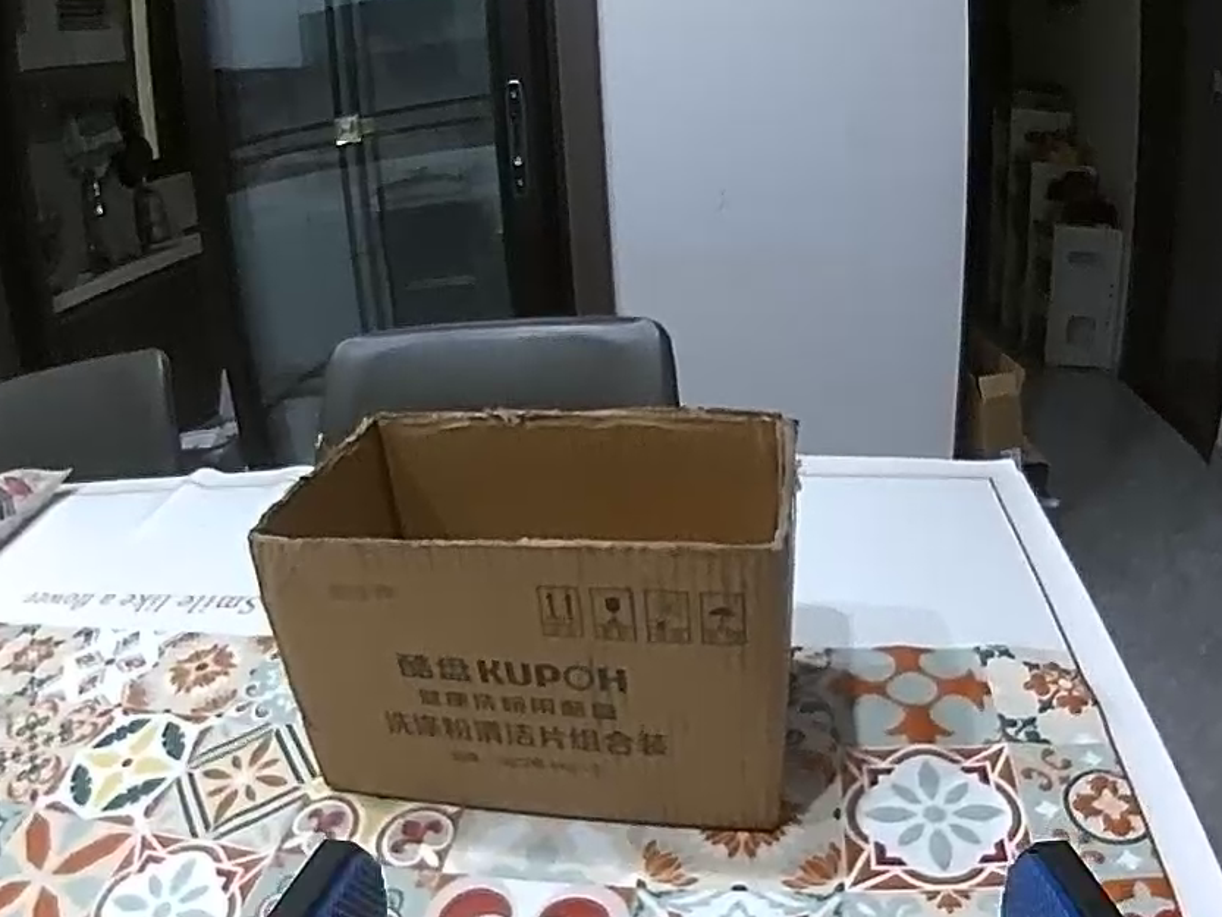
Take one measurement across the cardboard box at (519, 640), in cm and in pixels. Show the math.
Actual size ≈ 20.4 cm
Edge pixels: (513, 811), (527, 413)
Size in the image = √((527 − 513)² + (811 − 413)²) = 398 px
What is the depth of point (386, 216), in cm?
152.0
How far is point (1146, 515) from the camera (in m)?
2.240
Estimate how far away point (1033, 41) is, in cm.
344.8
